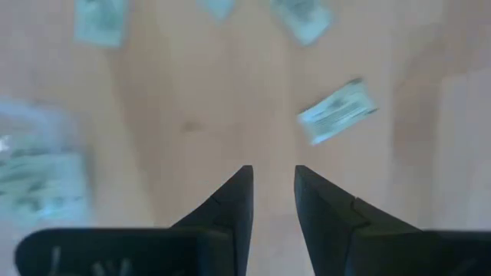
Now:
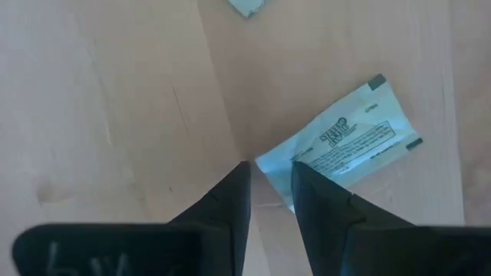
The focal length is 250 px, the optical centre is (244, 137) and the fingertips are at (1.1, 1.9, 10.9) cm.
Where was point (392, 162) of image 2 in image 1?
[360, 120]
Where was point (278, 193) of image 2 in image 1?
[305, 133]
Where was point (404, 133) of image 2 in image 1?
[367, 106]
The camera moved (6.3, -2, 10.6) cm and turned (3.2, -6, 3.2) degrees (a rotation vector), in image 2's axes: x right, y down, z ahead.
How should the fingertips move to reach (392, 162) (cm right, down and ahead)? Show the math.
Match in image 1: (360, 120)
Lens distortion: small
With the camera's turn undone = (360, 120) rotated by (-3.2, 6, -3.2) degrees = (392, 126)
Disparity in y = 126 - 162 = -36 px
Pixels from centre = 126 - 137 = -11 px
Depth = (focal length × move down - pixels from centre × move ahead) / disparity = (250 × (-2) - (-11) × 10.6) / (-36) = (-500 - (-116.6)) / (-36) = -383.4 / (-36) = 10.6 cm
Right of the camera = (x - centre x) × depth / focal length = (392 - 244) × 10.6 / 250 = 6.3 cm
Down from the camera = (y - centre y) × depth / focal length = (162 - 137) × 10.6 / 250 = 1.1 cm
From the fingertips = (right, down, depth) - fingertips = (6.3, 1.1, 10.6) - (1.1, 1.9, 10.9) = (5.2, -0.8, -0.3) cm
Would the fingertips close on that exact spot? no
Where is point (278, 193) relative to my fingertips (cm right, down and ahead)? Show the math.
Match in image 1: (305, 133)
Lens distortion: small
With the camera's turn undone = (305, 133) rotated by (-3.2, 6, -3.2) degrees = (334, 143)
Disparity in x = 334 - 278 = 56 px
Pixels from centre = 334 - 244 = 90 px
Depth = (focal length × move right - pixels from centre × move ahead) / disparity = (250 × 6.3 - 90 × 10.6) / 56 = (1575 - 954) / 56 = 621 / 56 = 11.1 cm
Right of the camera = (x - centre x) × depth / focal length = (278 - 244) × 11.1 / 250 = 1.5 cm
Down from the camera = (y - centre y) × depth / focal length = (193 - 137) × 11.1 / 250 = 2.5 cm
From the fingertips = (right, down, depth) - fingertips = (1.5, 2.5, 11.1) - (1.1, 1.9, 10.9) = (0.4, 0.6, 0.2) cm
Would the fingertips close on that exact spot? yes
